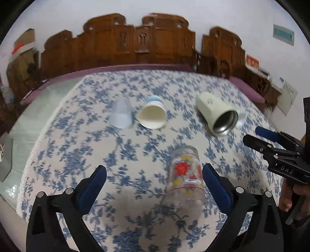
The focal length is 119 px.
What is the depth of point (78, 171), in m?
0.212
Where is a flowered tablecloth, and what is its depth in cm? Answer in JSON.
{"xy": [77, 155], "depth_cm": 24.0}
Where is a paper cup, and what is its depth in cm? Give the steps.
Location: (152, 115)
Opposite edges: (143, 105), (165, 122)
Apparent size = sqrt((165 - 143)**2 + (122 - 105)**2) = 28 px
Real size ~ 7.1 cm
Depth = focal length * real size / apparent size = 119 * 7.1 / 28 = 30.2 cm
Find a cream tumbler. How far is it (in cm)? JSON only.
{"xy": [217, 114], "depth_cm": 26.1}
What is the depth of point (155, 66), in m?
1.105
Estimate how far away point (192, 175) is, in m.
0.167
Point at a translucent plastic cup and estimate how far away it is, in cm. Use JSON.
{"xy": [121, 113], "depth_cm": 28.5}
